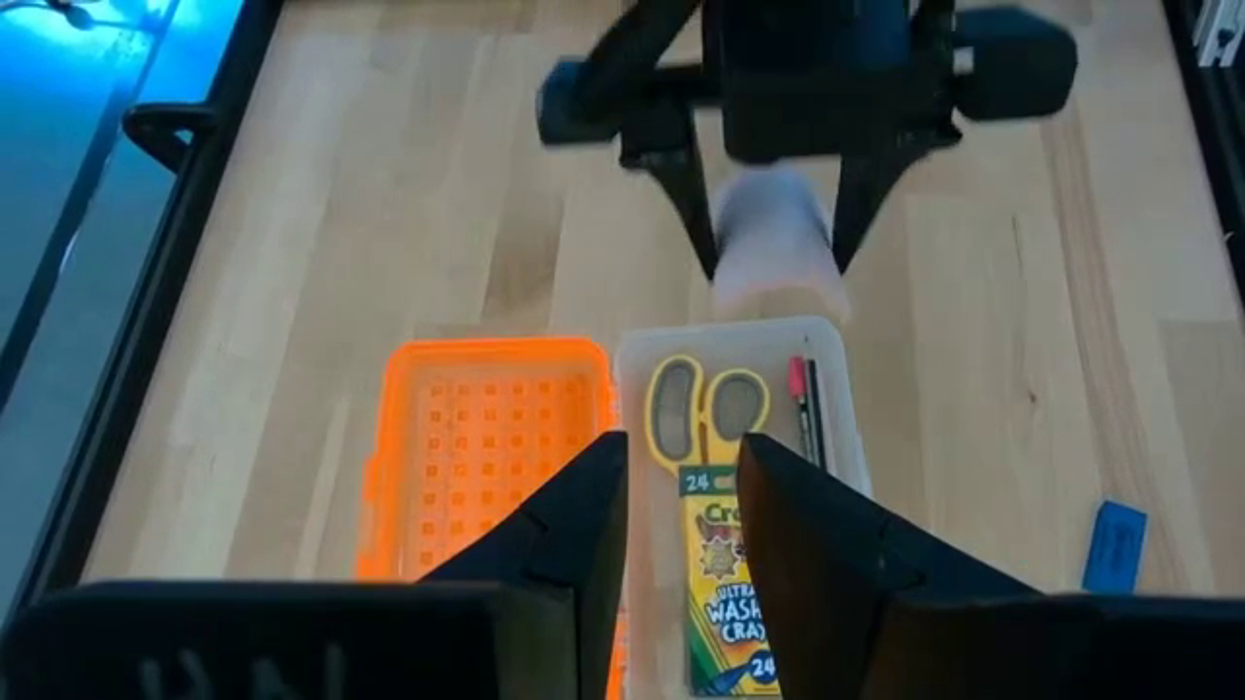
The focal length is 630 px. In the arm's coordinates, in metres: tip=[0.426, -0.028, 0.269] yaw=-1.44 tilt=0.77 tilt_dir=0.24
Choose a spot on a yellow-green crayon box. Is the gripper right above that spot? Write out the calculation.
Yellow-green crayon box: at (724, 570)
Going straight down, the gripper lands at: (702, 578)
Offset right in the picture ≈ 0.012 m
Offset up in the picture ≈ 0.004 m
Picture right, in the arm's axes = (cos(yaw), sin(yaw)) = (cos(-1.44), sin(-1.44)) = (0.130, -0.991)
Picture up, in the arm's axes = (-sin(yaw), cos(yaw)) = (0.991, 0.130)
Move = offset right × picture right + offset up × picture up = 0.012 × (0.130, -0.991) + 0.004 × (0.991, 0.130) = (0.006, -0.011) m
Target = tip + move = (0.426, -0.028) + (0.006, -0.011) = (0.432, -0.039) m
Length of the move = √(0.006² + (-0.011)²) = 0.013 m
Lined up (within 0.02 m)? 0.013 < 0.02, so yes
